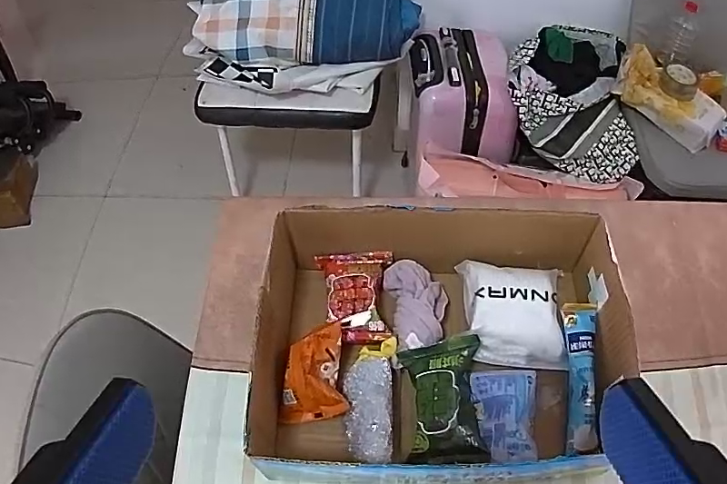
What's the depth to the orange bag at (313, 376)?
~501 mm
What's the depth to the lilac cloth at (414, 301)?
~564 mm
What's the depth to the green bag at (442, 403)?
~484 mm
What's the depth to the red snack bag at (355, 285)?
~575 mm
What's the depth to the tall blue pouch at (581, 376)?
~504 mm
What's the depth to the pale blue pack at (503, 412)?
~484 mm
